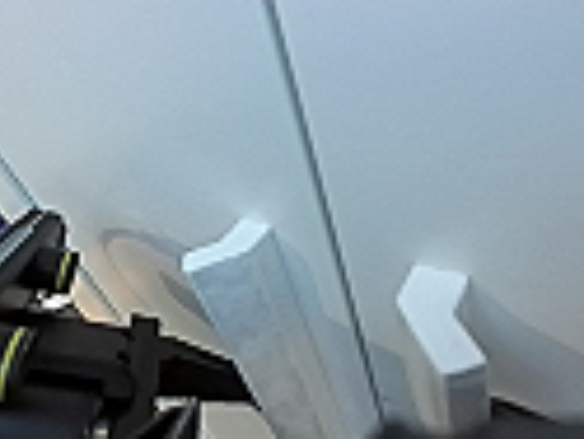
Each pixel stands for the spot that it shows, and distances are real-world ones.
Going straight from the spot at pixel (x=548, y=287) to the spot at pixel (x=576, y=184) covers 2.7 centimetres.
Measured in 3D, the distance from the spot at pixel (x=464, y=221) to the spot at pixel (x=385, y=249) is 2.6 centimetres.
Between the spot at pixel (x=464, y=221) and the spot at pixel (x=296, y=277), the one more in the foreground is the spot at pixel (x=464, y=221).
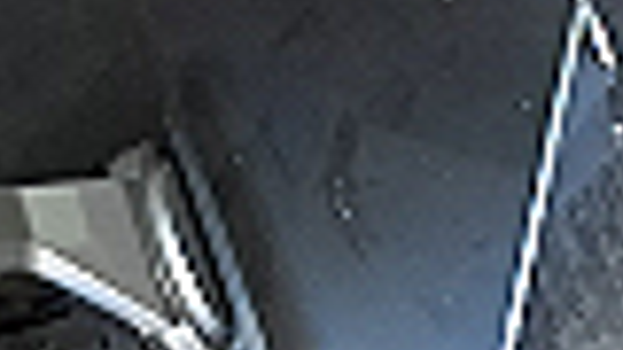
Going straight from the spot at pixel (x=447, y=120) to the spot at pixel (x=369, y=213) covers 6.8 centimetres.
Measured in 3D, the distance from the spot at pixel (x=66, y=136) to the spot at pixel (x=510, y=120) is 28.6 centimetres.
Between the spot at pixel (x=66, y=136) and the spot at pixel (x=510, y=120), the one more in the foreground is the spot at pixel (x=510, y=120).
